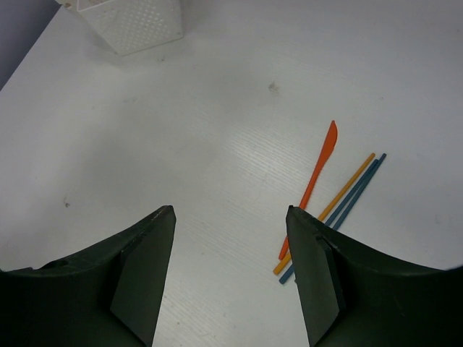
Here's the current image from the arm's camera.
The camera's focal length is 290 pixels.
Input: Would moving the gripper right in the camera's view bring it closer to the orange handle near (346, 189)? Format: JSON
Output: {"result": "yes"}
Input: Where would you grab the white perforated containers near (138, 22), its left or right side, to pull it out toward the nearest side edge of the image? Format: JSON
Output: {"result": "left"}
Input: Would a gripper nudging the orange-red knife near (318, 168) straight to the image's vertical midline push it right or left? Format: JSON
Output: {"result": "left"}
